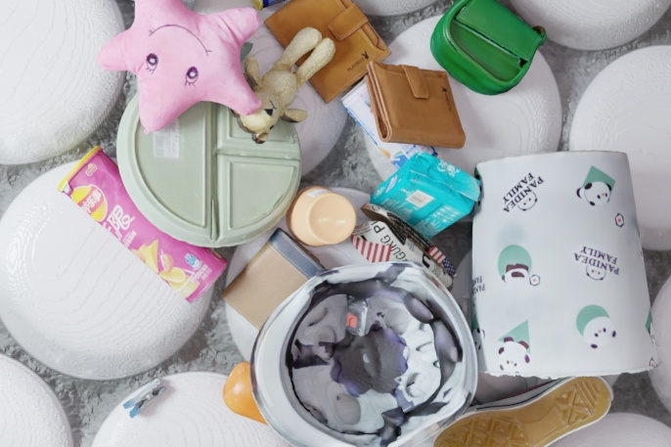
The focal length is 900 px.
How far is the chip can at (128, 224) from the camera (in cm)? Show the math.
Opposite edges: (75, 165), (210, 287)
Real size parallel to the image plane: about 21.8 cm
Apparent size = sqrt((210 - 75)^2 + (287 - 165)^2) = 182 px
Distance = focal length * real size / apparent size = 900 * 21.8 / 182 = 107.8 cm
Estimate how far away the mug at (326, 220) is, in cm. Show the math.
Opposite edges: (286, 217), (357, 217)
Real size parallel to the image plane: about 8.5 cm
Apparent size = 357 - 286 = 71 px
Distance = focal length * real size / apparent size = 900 * 8.5 / 71 = 107.7 cm
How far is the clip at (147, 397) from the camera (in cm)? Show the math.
Opposite edges: (125, 412), (163, 378)
Real size parallel to the image plane: about 6.2 cm
Apparent size = sqrt((163 - 125)^2 + (412 - 378)^2) = 51 px
Distance = focal length * real size / apparent size = 900 * 6.2 / 51 = 109.4 cm
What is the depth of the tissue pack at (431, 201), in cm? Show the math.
Opposite edges: (394, 172), (465, 217)
Real size parallel to the image plane: about 10.2 cm
Apparent size = sqrt((465 - 394)^2 + (217 - 172)^2) = 84 px
Distance = focal length * real size / apparent size = 900 * 10.2 / 84 = 109.3 cm
